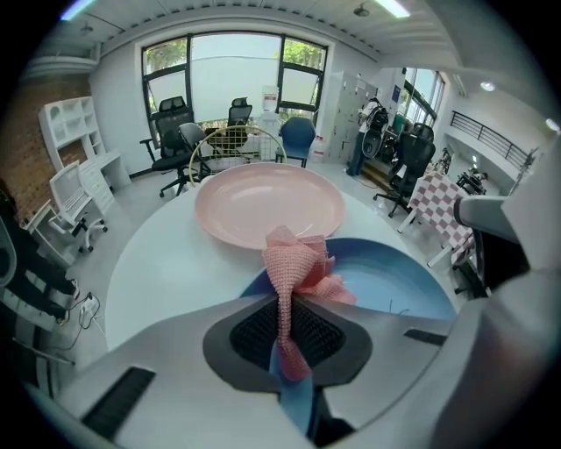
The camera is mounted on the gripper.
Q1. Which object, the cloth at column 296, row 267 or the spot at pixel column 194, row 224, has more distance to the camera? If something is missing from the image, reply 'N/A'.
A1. The spot at pixel column 194, row 224.

